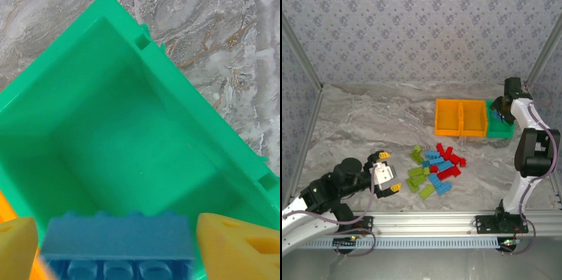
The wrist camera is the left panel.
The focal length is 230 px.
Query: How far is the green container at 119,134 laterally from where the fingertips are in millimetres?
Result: 4 mm right
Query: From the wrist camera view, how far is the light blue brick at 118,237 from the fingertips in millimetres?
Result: 7 mm
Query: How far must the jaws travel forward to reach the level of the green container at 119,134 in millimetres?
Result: 109 mm
